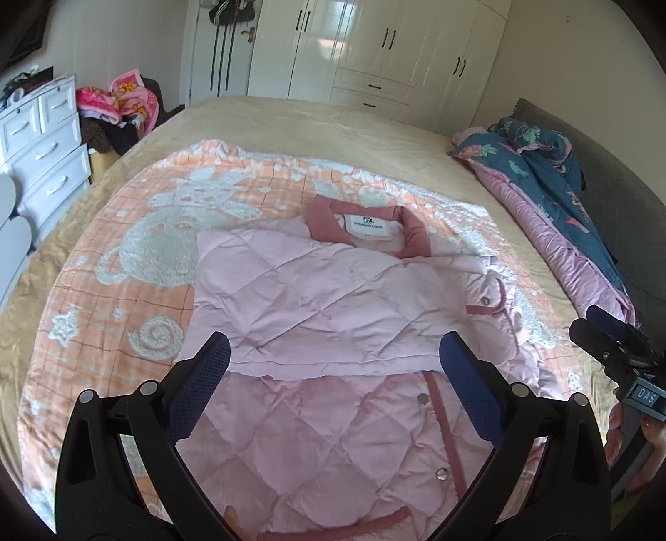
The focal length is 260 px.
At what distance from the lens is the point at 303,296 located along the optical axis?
10.77 inches

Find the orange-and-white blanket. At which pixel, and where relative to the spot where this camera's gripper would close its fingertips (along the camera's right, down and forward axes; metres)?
(137, 258), offset (-0.307, -0.045, 0.188)

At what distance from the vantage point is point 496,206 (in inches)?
33.24

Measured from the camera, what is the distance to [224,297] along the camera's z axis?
0.842ft

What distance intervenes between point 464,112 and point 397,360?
297.4cm

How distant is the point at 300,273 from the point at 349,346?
10.1cm

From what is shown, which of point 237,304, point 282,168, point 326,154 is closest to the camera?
point 237,304

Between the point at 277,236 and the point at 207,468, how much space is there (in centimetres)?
28.1

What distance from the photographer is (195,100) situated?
2322 millimetres

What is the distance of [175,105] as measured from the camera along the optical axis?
2226 millimetres

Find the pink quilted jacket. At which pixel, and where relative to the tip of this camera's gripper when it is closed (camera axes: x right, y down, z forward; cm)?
[333,300], offset (0.1, 0.3, 14.5)

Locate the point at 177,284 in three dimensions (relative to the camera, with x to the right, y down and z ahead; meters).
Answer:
(-0.222, 0.027, 0.317)

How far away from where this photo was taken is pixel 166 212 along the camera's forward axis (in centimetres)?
39.9

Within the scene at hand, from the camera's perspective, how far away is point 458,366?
88mm

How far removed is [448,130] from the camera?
7.756ft

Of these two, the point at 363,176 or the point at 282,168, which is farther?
the point at 363,176

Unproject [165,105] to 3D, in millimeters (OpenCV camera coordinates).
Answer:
(-1867, -1785, 1982)

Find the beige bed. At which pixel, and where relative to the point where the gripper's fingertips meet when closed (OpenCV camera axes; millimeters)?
[325, 121], offset (-35, -700, 925)

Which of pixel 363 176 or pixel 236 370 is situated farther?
pixel 363 176

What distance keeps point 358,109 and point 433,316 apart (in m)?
2.486
